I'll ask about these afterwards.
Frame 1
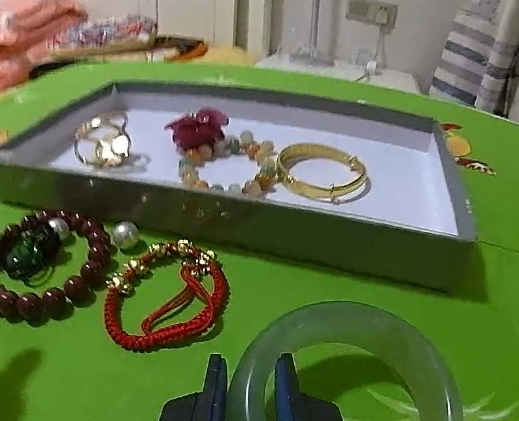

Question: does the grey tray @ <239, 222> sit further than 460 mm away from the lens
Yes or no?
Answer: No

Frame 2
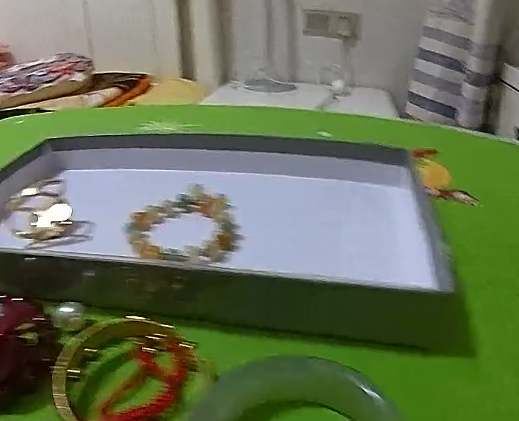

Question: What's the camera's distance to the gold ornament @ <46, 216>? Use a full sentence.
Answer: The gold ornament @ <46, 216> appears at a camera distance of 271 mm.

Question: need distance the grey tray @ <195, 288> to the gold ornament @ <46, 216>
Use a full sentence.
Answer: The vector from the grey tray @ <195, 288> to the gold ornament @ <46, 216> has a length of 135 mm.

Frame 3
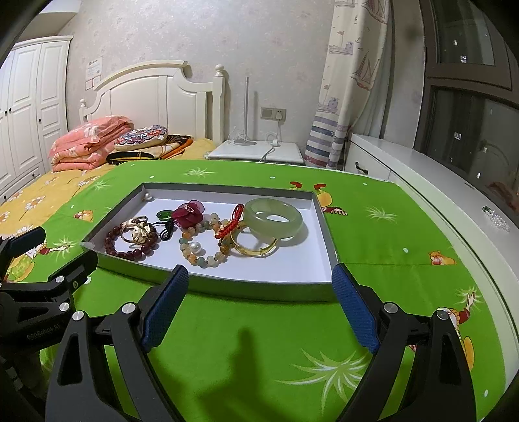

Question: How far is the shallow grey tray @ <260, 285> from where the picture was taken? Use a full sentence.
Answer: Looking through the camera, the shallow grey tray @ <260, 285> is about 162 mm away.

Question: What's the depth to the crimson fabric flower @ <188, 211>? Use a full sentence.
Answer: The camera is separated from the crimson fabric flower @ <188, 211> by 255 mm.

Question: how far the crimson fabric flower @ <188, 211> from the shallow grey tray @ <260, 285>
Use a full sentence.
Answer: From the crimson fabric flower @ <188, 211> to the shallow grey tray @ <260, 285> it is 148 mm.

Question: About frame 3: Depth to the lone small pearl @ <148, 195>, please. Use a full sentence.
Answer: The z-distance from the camera to the lone small pearl @ <148, 195> is 312 mm.

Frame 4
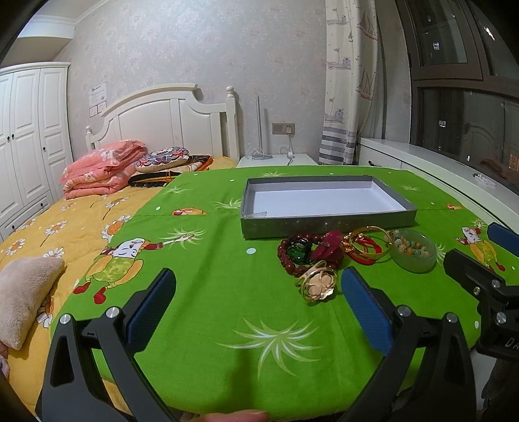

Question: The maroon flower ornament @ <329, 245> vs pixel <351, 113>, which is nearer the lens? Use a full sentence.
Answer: Between the maroon flower ornament @ <329, 245> and pixel <351, 113>, the one more in the foreground is the maroon flower ornament @ <329, 245>.

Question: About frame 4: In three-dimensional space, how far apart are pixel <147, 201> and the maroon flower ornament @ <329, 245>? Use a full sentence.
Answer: The actual distance between pixel <147, 201> and the maroon flower ornament @ <329, 245> is close to 925 mm.

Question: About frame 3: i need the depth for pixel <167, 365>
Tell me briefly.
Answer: Along the camera's viewing axis, pixel <167, 365> is 115 mm out.

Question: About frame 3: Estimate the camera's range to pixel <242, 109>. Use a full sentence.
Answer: The estimated depth of pixel <242, 109> from the camera is 1277 mm.

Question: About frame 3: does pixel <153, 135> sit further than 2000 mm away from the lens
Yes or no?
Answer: No

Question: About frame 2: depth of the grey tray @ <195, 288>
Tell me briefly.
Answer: The grey tray @ <195, 288> sits 194 mm from the camera.

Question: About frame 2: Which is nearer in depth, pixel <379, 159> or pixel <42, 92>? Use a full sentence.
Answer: Comparing pixel <379, 159> with pixel <42, 92>, the nearer to the camera is pixel <379, 159>.

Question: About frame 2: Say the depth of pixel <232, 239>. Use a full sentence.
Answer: Relative to the camera, pixel <232, 239> sits at a depth of 259 mm.

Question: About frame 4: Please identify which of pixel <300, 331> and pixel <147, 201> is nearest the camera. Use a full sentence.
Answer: Between pixel <300, 331> and pixel <147, 201>, the lens is nearest to pixel <300, 331>.

